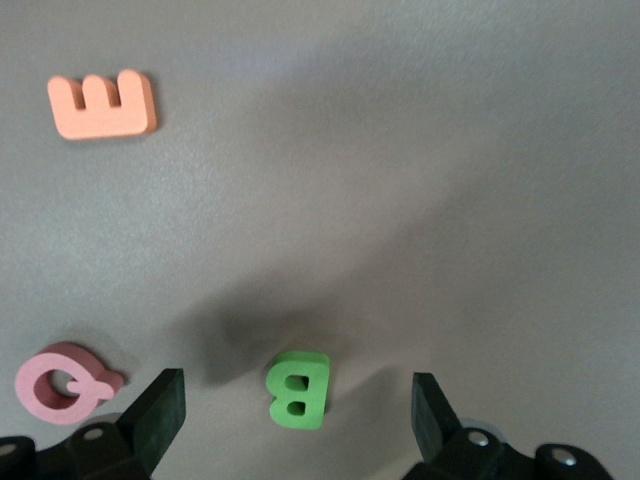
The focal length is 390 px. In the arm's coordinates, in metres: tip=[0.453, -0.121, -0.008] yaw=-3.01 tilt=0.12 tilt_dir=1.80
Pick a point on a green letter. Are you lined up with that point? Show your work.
Green letter: pixel (298, 374)
Where the gripper would land: (298, 390)
Gap right in the picture ≈ 0.001 m
Gap up in the picture ≈ 0.012 m
Picture right, in the arm's axes = (cos(yaw), sin(yaw)) = (cos(-3.01), sin(-3.01)) = (-0.991, -0.131)
Picture up, in the arm's axes = (-sin(yaw), cos(yaw)) = (0.131, -0.991)
Move = gap right × picture right + gap up × picture up = 0.001 × (-0.991, -0.131) + 0.012 × (0.131, -0.991) = (0.001, -0.012) m
Target = tip + move = (0.453, -0.121) + (0.001, -0.012) = (0.454, -0.133) m
Distance to move = √(0.001² + (-0.012)²) = 0.012 m
Lined up (within 0.02 m)? 0.012 < 0.02, so yes
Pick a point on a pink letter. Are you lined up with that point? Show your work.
Pink letter: pixel (96, 384)
Where the gripper would land: (298, 390)
Gap right in the picture ≈ -0.080 m
Gap up in the picture ≈ 0.010 m
Picture right, in the arm's axes = (cos(yaw), sin(yaw)) = (cos(-3.01), sin(-3.01)) = (-0.991, -0.131)
Picture up, in the arm's axes = (-sin(yaw), cos(yaw)) = (0.131, -0.991)
Move = gap right × picture right + gap up × picture up = -0.080 × (-0.991, -0.131) + 0.010 × (0.131, -0.991) = (0.081, 0.001) m
Target = tip + move = (0.453, -0.121) + (0.081, 0.001) = (0.534, -0.120) m
Distance to move = √(0.081² + 0.001²) = 0.081 m
Lined up (within 0.02 m)? 0.081 ≥ 0.02, so no
